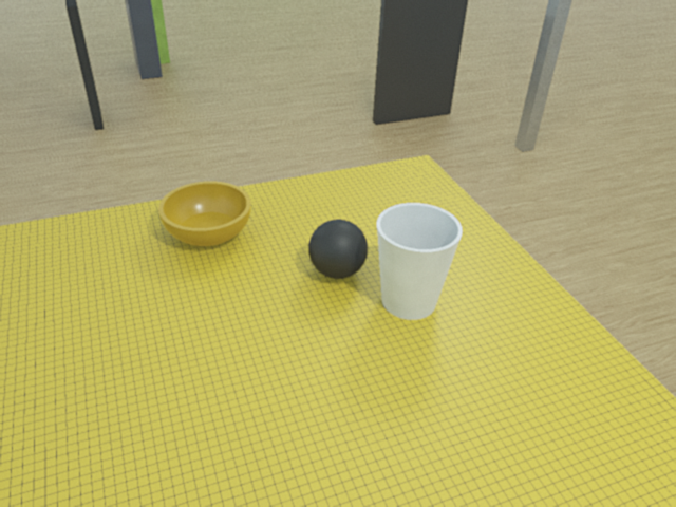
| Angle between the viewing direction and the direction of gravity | 52 degrees |
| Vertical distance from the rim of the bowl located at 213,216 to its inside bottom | 0.03 metres |
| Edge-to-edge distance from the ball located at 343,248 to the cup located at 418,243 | 0.02 metres |
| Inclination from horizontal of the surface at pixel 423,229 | 83 degrees |
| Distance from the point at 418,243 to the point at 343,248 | 0.08 metres |
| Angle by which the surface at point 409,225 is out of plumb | 7 degrees |
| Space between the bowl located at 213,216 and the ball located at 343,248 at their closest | 0.09 metres |
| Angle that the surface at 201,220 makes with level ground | 0 degrees |
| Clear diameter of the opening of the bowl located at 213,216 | 0.10 metres |
